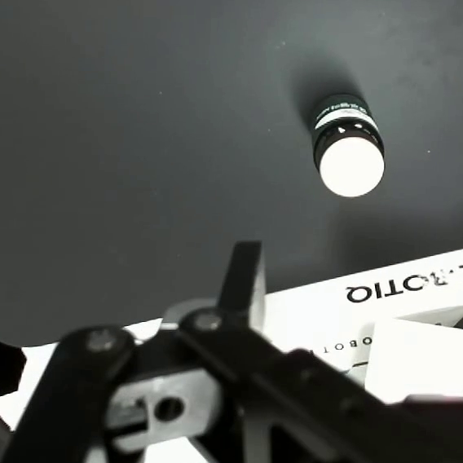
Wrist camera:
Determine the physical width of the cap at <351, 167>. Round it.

About 2 inches across.

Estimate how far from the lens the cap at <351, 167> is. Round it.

It's roughly 20 inches from the lens.

